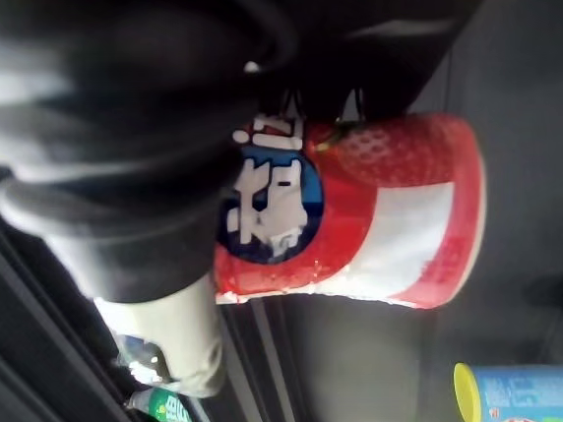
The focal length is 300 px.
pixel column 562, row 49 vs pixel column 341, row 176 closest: Pixel column 341, row 176
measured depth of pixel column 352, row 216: 8.5cm
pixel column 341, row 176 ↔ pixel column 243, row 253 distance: 3.5cm
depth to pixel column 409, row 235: 8.6cm
